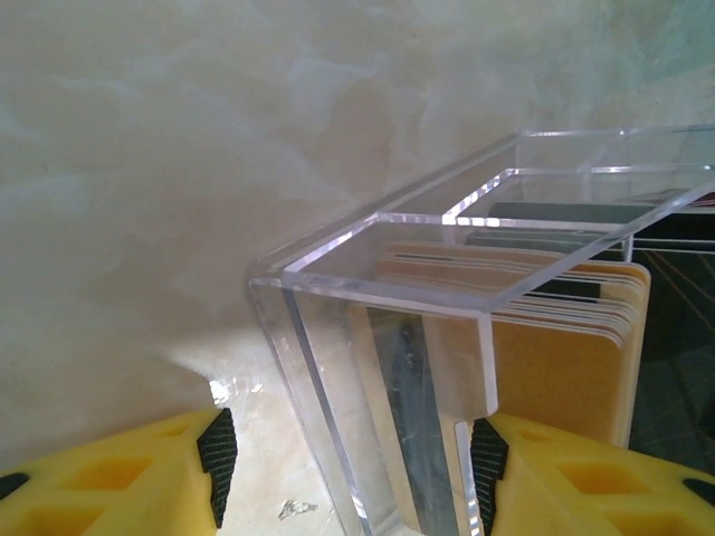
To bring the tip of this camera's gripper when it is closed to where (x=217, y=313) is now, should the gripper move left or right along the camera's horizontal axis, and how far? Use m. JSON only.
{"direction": "left", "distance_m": 0.028}

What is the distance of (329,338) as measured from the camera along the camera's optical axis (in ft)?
0.357

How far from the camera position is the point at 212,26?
0.075 metres

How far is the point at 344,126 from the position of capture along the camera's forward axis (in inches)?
3.77

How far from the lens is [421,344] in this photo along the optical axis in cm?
9.6

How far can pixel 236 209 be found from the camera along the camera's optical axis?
0.086 m

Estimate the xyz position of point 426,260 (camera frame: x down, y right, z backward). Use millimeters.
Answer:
(-2, 17, -98)

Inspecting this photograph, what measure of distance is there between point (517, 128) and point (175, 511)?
130 mm

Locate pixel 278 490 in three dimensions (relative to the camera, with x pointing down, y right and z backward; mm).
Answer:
(57, -19, -113)

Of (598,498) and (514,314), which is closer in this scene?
(598,498)

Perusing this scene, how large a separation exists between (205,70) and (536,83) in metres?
0.103

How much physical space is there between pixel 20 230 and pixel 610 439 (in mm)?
107

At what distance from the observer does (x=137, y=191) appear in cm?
7.4

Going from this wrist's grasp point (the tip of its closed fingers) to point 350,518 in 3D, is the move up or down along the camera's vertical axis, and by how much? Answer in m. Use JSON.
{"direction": "down", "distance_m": 0.042}

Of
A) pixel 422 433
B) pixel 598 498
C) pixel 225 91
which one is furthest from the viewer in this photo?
pixel 422 433

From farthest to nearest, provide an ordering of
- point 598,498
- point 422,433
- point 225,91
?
point 422,433
point 225,91
point 598,498

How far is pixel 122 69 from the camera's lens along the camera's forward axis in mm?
68

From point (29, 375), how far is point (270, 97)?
64 mm

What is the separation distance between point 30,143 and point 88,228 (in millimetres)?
15

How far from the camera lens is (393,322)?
9.7cm

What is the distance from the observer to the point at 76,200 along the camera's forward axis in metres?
0.069

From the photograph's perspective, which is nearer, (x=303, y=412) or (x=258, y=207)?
(x=258, y=207)

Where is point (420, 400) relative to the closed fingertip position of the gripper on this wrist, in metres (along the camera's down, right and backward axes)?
(-0.004, 0.016, -0.009)

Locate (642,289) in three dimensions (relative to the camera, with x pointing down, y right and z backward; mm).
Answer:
(3, 51, -75)

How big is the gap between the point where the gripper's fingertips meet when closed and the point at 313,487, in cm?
3.9

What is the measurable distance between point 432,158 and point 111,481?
3.87 inches
